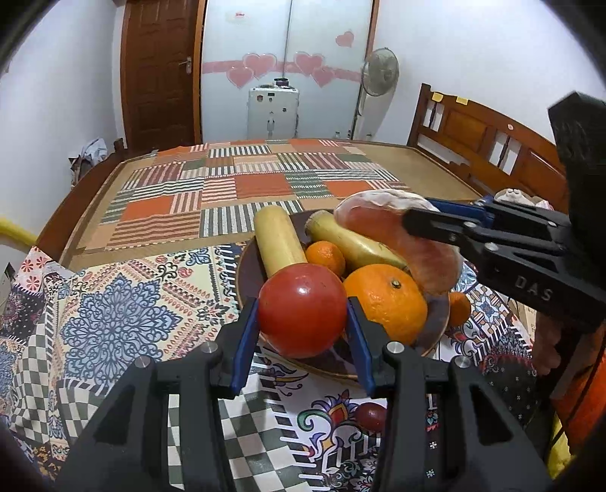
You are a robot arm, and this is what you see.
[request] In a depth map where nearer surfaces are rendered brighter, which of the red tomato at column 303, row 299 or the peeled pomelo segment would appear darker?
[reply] the peeled pomelo segment
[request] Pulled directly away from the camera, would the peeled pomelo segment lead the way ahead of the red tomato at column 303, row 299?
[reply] yes
